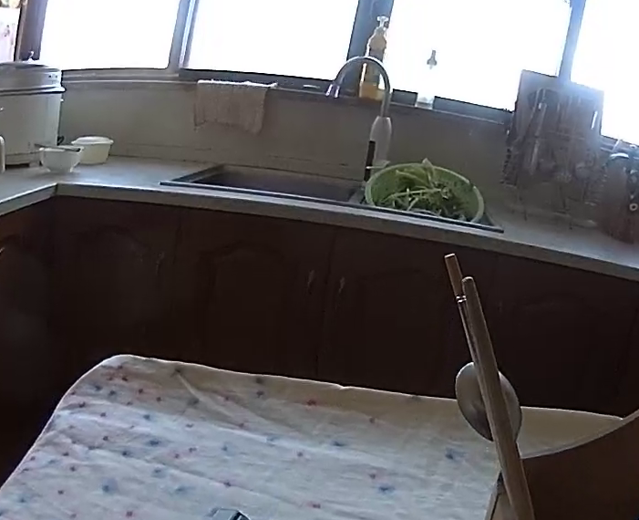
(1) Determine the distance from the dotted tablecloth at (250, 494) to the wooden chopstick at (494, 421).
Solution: 0.25 m
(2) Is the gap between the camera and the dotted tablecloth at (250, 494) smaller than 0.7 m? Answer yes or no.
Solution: yes
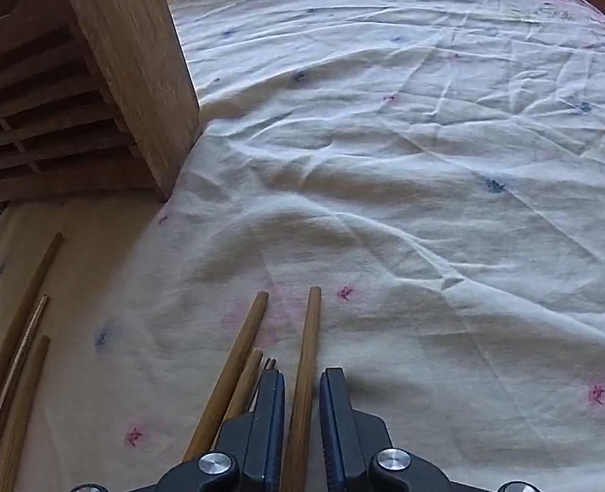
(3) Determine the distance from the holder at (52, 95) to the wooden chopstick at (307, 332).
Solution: 0.14 m
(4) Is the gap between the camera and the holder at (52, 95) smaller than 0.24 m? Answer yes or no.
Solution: yes
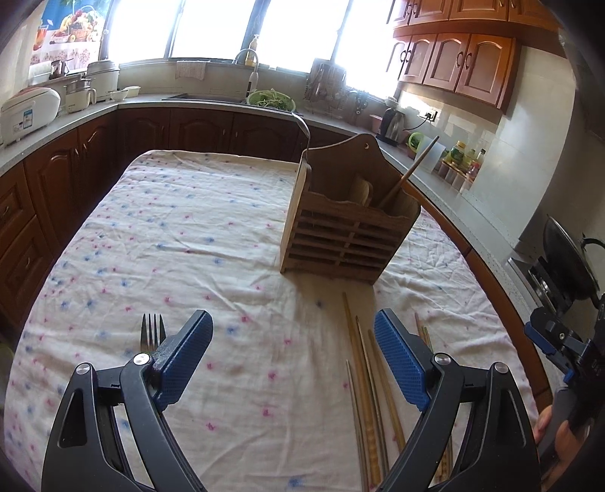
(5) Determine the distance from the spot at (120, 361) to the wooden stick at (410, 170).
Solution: 0.40 m
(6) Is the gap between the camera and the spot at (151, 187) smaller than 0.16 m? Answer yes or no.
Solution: no
